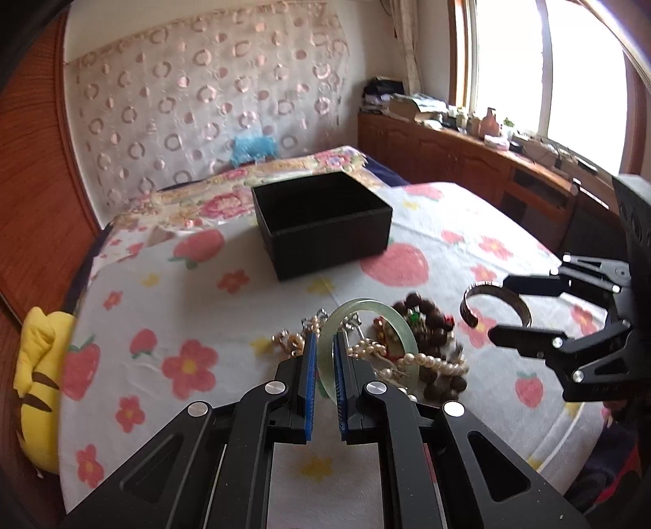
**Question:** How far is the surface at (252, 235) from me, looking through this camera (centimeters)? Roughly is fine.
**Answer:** About 31 cm.

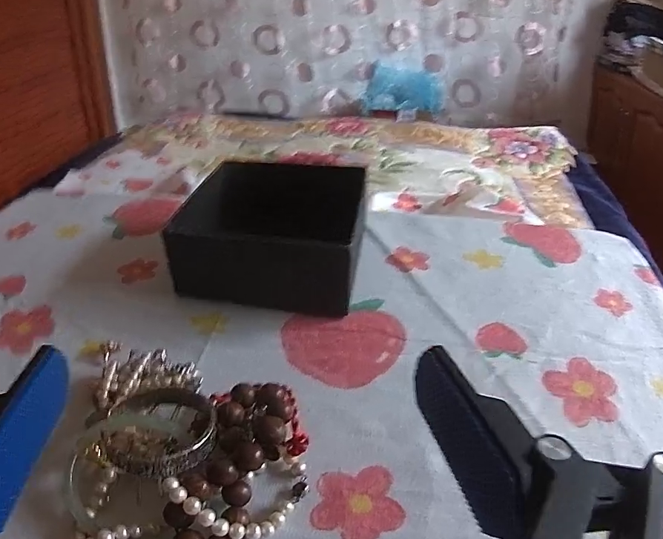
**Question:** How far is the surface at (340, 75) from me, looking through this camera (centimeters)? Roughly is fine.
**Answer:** About 204 cm.

